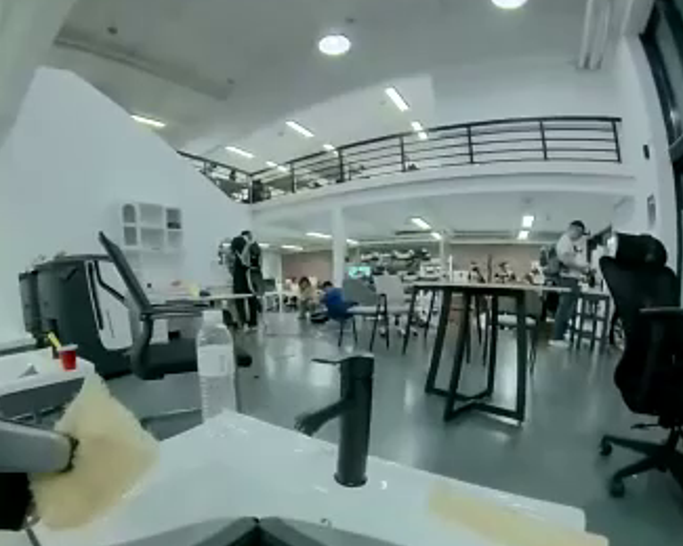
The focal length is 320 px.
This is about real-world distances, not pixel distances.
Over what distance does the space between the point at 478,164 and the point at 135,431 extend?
6383 millimetres

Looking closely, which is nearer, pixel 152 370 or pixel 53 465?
pixel 53 465

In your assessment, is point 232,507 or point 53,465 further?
point 232,507

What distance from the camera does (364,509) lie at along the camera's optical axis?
0.323 metres

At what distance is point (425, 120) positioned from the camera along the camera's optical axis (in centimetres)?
682.1

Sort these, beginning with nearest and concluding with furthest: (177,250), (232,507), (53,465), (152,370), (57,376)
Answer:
1. (53,465)
2. (232,507)
3. (57,376)
4. (152,370)
5. (177,250)

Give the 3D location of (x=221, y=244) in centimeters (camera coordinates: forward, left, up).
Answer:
(541.5, 206.3, 56.5)

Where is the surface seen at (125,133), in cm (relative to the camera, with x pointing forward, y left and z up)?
(365.7, 272.2, 206.3)

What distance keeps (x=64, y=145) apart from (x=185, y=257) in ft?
7.607

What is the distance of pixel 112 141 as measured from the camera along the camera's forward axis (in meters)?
3.461

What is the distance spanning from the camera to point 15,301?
75.37 inches

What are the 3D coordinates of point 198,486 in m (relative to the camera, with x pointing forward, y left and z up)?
(0.340, 0.192, -0.293)

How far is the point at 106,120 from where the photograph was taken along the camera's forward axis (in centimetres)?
337.3

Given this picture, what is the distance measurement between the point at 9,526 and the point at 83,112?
4591 mm

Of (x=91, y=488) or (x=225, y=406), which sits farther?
(x=225, y=406)

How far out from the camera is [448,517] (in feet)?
0.993

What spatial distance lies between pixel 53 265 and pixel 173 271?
2.380m

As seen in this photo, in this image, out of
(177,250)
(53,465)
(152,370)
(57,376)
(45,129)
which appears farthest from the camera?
(177,250)

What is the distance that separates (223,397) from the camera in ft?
1.597

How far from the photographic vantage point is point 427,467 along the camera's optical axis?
1.222 metres

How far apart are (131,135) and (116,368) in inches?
128.36

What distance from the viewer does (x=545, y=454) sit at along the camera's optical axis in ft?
4.329

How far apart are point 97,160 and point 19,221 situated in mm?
1420
